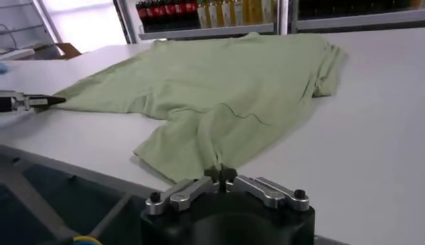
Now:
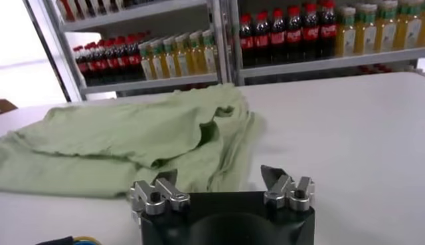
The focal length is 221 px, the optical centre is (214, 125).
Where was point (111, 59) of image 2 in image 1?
[169, 6]
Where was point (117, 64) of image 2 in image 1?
[174, 11]
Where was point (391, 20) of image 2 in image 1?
out of view
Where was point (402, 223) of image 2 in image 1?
out of view
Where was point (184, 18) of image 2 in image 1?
out of view
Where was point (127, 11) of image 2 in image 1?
out of view
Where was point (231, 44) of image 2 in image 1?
out of view
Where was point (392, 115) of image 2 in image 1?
out of view
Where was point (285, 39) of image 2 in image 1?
out of view
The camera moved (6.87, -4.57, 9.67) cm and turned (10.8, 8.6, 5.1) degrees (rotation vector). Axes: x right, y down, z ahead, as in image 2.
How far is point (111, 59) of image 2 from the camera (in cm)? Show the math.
In image 1: (169, 6)
Lens distortion: small
Corrected for the turn = (169, 6) rotated by (-10.8, -8.6, -5.1) degrees = (130, 57)
Disparity in x = 130 - 111 = 19 px
Pixels from centre = 130 - 214 = -84 px
Depth = (focal length × move right - pixels from centre × move ahead) / disparity = (221 × 6.87 - (-84) × 9.67) / 19 = (1518.27 - (-812.28)) / 19 = 2330.55 / 19 = 122.7 cm
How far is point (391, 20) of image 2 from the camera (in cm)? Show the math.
In image 1: out of view, so can't triangulate
Depth by eye ≈ 87.4 cm
